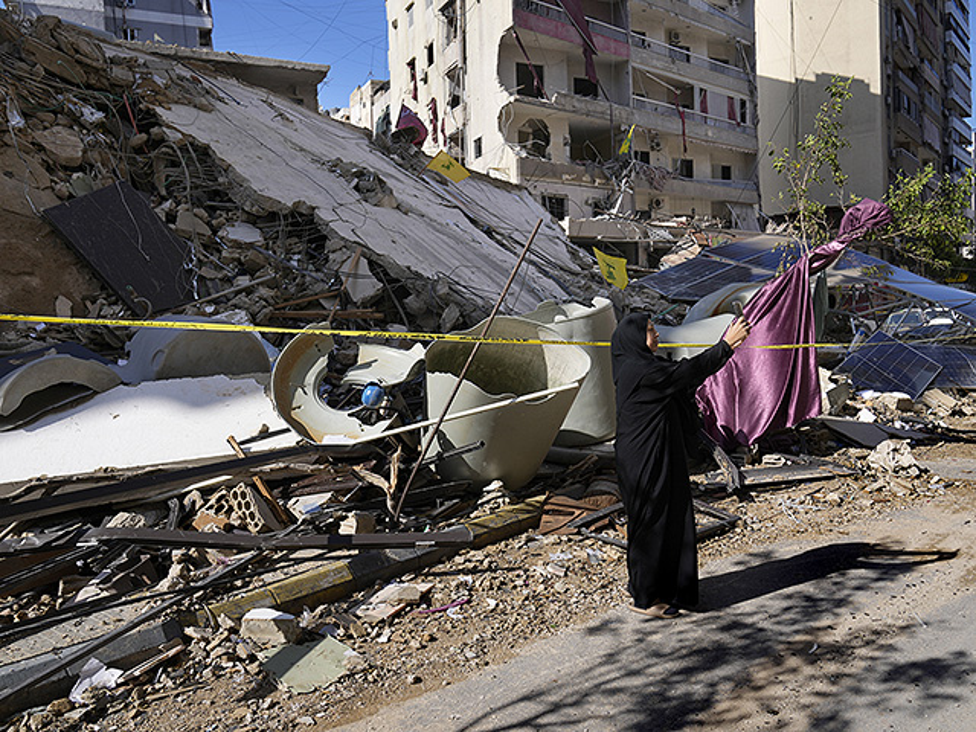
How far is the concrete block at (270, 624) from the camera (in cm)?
326.4
